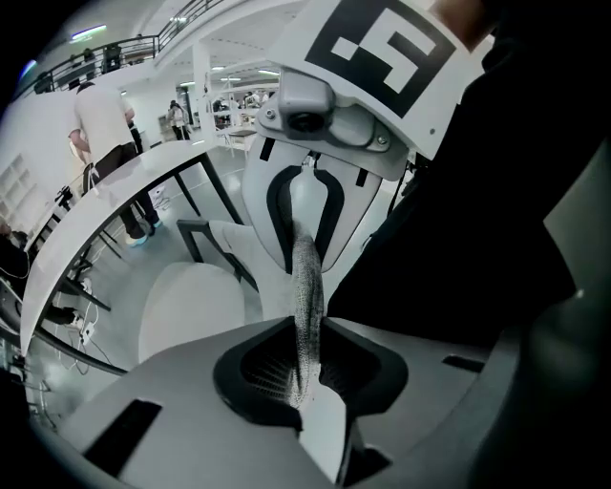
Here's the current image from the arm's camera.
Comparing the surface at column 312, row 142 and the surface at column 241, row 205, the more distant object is the surface at column 241, row 205.
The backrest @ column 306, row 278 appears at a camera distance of 3.6 inches.
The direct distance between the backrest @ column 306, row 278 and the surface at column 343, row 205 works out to 2.4 inches.
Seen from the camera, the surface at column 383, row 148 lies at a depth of 3.4 inches.
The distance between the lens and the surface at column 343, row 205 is 4.3 inches.
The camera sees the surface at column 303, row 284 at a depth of 3.5 inches.
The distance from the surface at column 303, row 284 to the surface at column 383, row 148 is 4.4 inches.
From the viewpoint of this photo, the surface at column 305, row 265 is 3.8 inches away.
